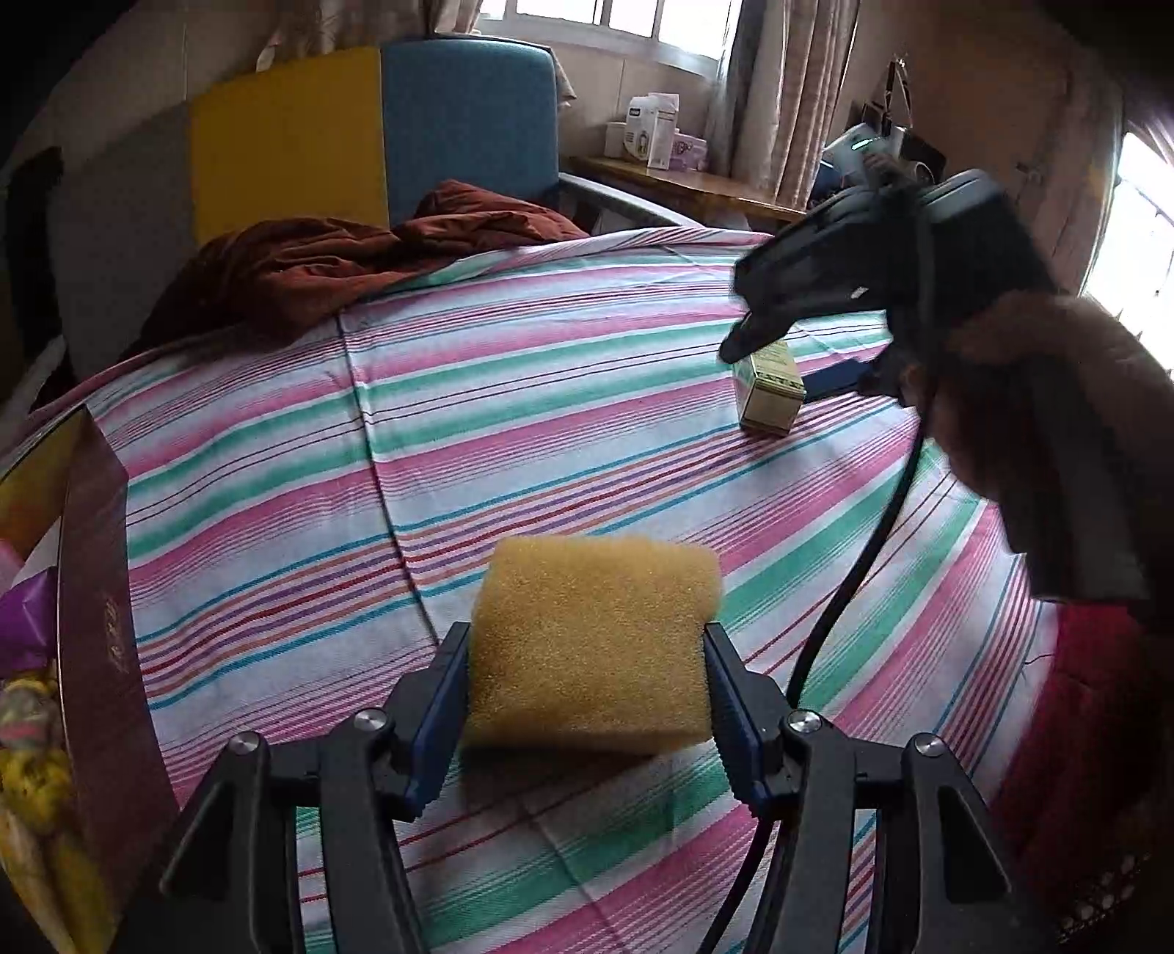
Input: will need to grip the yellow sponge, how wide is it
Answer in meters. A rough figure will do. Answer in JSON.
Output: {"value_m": 0.06}
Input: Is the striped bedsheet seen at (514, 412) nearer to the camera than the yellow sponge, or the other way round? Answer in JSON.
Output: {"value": "yellow sponge"}
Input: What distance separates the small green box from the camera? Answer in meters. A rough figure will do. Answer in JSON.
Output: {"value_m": 0.22}
